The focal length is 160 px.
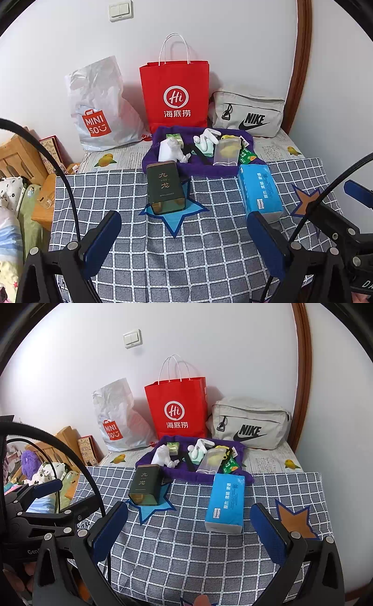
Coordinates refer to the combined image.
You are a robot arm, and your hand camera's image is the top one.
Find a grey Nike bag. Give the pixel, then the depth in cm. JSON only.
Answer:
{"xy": [248, 115], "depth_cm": 57.2}

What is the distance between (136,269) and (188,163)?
308mm

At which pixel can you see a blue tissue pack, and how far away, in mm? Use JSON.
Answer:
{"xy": [259, 192], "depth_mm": 343}

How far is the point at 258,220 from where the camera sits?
0.09 m

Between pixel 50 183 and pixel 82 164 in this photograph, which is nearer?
pixel 82 164

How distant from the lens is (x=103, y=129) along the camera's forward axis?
0.47m

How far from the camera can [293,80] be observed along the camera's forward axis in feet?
2.04

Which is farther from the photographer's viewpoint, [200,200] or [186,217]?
[200,200]

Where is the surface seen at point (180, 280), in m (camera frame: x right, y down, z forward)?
(-0.011, 0.257, 0.240)

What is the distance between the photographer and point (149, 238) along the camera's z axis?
0.31 metres

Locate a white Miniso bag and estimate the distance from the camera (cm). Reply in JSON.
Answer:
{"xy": [96, 110], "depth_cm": 42.0}

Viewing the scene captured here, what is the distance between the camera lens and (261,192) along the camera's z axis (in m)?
0.34

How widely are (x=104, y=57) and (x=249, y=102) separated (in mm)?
606

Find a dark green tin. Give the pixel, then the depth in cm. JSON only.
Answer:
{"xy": [165, 186], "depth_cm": 35.6}

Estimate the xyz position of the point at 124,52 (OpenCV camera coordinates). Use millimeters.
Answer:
(-236, -394, 499)

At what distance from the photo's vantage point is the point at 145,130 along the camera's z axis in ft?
2.05

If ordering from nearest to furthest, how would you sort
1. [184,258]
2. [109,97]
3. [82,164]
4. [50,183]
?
[184,258] < [109,97] < [82,164] < [50,183]

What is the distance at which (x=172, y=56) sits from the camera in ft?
1.78

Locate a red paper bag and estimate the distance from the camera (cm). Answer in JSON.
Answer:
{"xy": [175, 94], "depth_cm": 52.0}

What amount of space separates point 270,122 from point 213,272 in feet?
1.91

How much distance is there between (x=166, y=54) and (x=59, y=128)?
63.8cm

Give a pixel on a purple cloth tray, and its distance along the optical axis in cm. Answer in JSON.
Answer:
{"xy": [151, 159], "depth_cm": 45.0}

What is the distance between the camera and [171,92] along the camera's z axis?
0.51 metres
